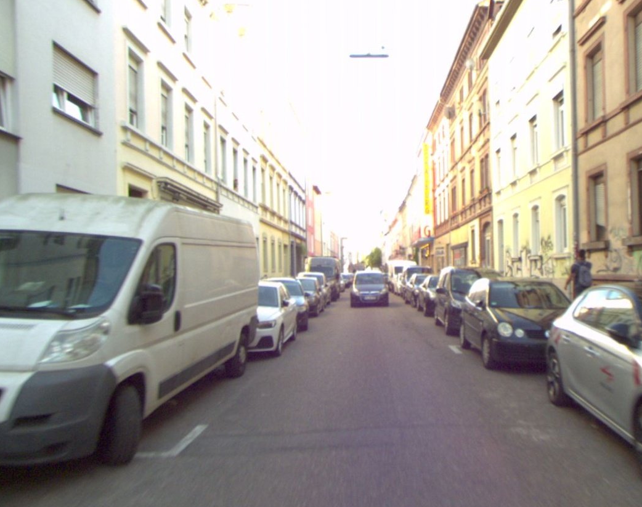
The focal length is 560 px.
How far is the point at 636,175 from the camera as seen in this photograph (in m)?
12.4

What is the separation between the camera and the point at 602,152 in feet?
46.2

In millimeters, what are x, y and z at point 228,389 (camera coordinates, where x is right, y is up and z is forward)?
(-1388, -2083, 8657)

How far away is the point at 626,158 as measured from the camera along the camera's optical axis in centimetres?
1268

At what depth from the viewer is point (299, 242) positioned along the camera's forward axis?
46.5 m

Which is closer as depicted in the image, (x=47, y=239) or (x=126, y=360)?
(x=126, y=360)

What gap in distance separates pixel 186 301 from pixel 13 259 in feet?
5.96

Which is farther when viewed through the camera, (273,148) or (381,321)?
(273,148)

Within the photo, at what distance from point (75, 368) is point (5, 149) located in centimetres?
644

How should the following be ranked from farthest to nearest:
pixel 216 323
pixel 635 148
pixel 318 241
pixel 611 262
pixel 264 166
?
pixel 318 241 → pixel 264 166 → pixel 611 262 → pixel 635 148 → pixel 216 323

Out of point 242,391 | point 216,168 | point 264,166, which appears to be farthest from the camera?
point 264,166

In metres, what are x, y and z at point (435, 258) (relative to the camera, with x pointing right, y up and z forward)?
(10.95, -0.53, 52.38)

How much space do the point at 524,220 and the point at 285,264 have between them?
20.3m

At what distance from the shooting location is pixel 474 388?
7.82 meters

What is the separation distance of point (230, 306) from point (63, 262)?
2.42 m

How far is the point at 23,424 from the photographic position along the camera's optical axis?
4069 mm

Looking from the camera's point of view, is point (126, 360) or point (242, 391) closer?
point (126, 360)

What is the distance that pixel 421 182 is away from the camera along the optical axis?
201 ft

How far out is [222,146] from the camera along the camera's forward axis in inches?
943

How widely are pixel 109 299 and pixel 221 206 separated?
16.6 meters

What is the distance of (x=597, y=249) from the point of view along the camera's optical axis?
14113mm

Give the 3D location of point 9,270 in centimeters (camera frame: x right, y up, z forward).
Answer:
(-325, -19, 620)

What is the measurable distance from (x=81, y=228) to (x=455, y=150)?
3557cm
